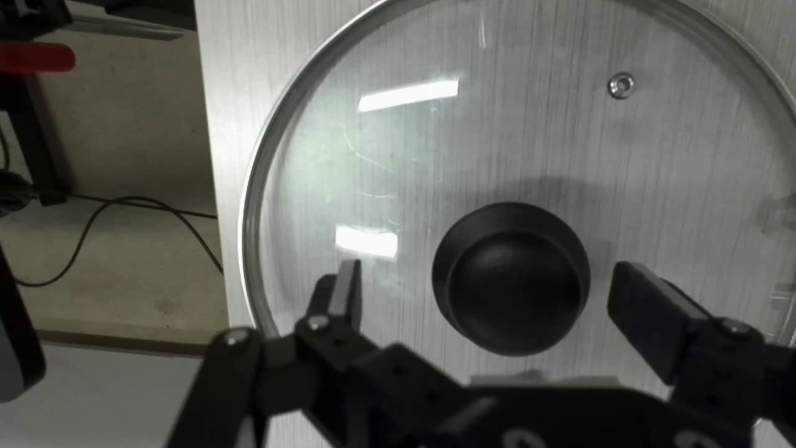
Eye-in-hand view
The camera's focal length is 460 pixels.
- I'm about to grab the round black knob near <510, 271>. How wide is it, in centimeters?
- 5.3 centimeters, roughly.
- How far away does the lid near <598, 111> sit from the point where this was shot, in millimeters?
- 189 millimeters or so.
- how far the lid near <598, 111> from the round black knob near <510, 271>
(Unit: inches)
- Just about 3.4 inches.
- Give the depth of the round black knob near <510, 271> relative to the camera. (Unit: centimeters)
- Close to 14.9 centimeters.
